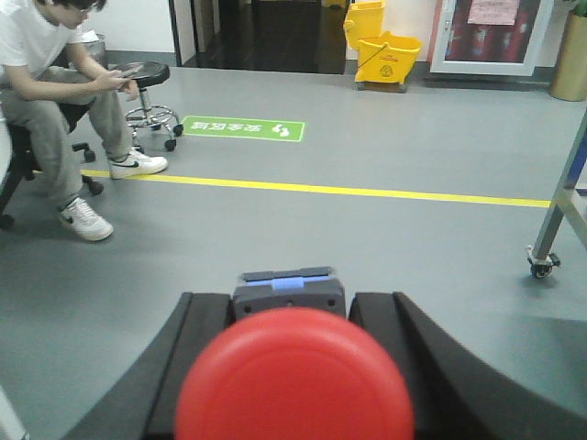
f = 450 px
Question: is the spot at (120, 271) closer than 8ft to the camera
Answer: yes

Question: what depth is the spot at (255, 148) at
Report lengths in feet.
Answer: about 8ft

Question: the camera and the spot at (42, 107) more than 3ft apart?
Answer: yes

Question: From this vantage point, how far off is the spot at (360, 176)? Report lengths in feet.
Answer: about 7ft

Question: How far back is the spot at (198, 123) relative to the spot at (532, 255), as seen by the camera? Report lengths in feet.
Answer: about 4ft

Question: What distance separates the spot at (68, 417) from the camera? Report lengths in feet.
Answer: about 4ft

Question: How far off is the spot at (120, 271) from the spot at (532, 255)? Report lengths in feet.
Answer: about 5ft

